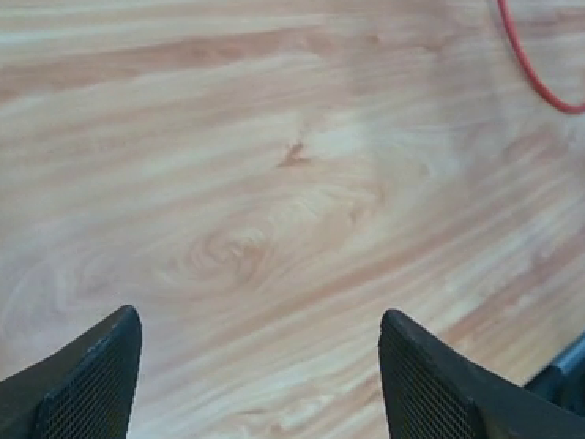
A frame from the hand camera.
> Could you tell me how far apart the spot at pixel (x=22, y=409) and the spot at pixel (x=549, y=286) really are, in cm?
About 47.2 centimeters.
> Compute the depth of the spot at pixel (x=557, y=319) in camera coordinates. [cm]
About 48.9 centimeters.
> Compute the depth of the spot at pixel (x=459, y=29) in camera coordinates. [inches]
About 18.2 inches.
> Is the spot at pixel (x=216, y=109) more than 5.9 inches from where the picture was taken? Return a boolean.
True
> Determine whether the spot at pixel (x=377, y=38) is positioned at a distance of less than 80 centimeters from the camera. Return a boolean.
True
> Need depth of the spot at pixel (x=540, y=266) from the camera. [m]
About 0.484 meters.
